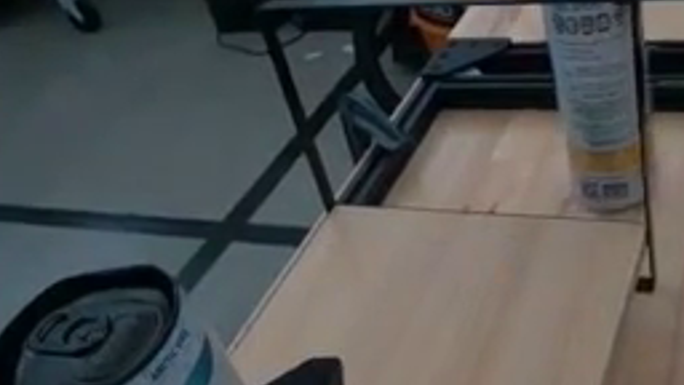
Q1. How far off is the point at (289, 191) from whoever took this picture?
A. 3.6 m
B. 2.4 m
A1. B

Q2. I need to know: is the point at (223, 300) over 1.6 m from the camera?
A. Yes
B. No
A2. A

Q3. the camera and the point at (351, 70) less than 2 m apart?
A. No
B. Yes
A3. A

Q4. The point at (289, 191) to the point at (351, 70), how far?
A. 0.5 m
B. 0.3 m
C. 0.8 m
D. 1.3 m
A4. A

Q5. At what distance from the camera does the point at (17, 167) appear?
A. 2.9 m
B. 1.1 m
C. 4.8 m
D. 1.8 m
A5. A

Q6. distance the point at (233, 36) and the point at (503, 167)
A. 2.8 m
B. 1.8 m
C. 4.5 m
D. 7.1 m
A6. A

